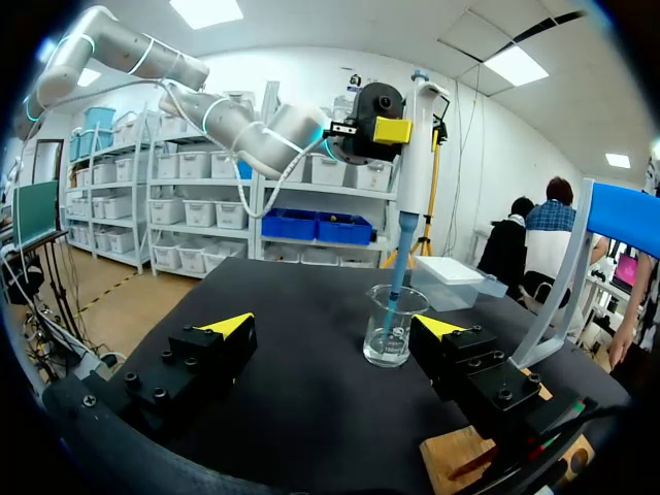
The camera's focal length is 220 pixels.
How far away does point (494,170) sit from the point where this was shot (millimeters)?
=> 2187 millimeters
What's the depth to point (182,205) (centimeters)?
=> 171.1 centimeters
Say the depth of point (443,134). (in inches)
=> 60.5 inches
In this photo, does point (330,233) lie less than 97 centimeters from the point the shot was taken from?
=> No
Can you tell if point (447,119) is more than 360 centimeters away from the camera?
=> No
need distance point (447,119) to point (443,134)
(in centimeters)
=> 77.5 centimeters
